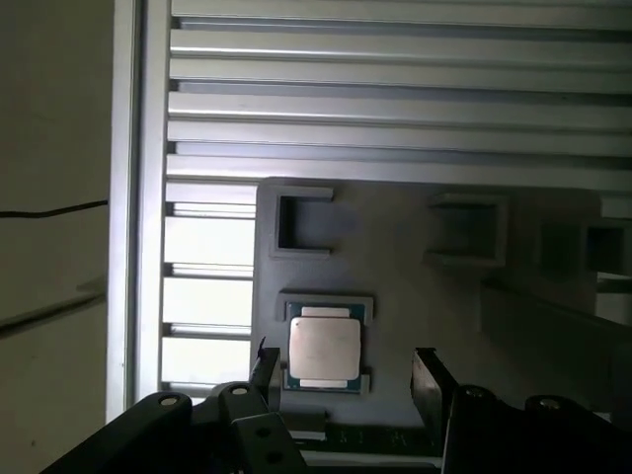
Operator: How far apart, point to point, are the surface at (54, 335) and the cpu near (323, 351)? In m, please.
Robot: 1.163 meters or so.
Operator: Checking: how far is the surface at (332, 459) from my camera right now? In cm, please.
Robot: Depth: 24.7 centimeters.
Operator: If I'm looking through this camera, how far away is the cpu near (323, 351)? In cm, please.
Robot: 23.2 centimeters, roughly.
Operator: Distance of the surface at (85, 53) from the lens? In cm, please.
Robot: The surface at (85, 53) sits about 106.8 centimeters away.
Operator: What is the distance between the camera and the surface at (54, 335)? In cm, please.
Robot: That's 109.9 centimeters.
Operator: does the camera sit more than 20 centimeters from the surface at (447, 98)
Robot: Yes
